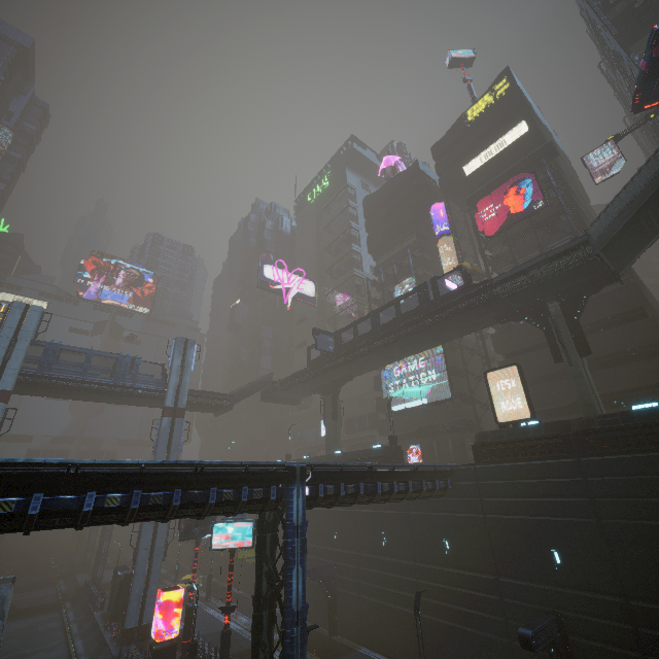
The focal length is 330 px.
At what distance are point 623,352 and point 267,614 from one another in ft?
101

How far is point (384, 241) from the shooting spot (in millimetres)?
51375

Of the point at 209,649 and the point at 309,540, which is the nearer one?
the point at 209,649

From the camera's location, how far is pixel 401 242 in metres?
50.1

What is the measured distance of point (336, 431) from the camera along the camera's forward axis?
39625 mm

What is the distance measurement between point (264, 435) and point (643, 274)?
8242 centimetres

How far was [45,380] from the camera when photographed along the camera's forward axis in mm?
30172

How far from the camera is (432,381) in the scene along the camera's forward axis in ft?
124

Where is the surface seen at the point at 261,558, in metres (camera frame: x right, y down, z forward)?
(-3.25, 10.87, 15.63)

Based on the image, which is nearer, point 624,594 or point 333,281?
point 624,594

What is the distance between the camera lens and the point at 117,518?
11188mm

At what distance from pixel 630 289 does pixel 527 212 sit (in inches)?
447

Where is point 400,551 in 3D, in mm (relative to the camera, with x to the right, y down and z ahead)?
(5271, 16583, 24625)

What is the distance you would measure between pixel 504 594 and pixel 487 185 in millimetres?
38235

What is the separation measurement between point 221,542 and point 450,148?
51.4 m

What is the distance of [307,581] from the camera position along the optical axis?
3130cm

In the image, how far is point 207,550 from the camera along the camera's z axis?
49.1 m

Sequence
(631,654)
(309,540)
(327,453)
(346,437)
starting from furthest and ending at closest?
(346,437), (327,453), (309,540), (631,654)

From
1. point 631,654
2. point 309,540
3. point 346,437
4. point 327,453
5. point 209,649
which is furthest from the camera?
point 346,437

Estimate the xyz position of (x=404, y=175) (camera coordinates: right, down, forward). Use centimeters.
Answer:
(1163, -2397, 5131)

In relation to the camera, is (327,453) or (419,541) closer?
(419,541)

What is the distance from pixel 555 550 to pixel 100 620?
134ft

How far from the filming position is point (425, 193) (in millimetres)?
46781
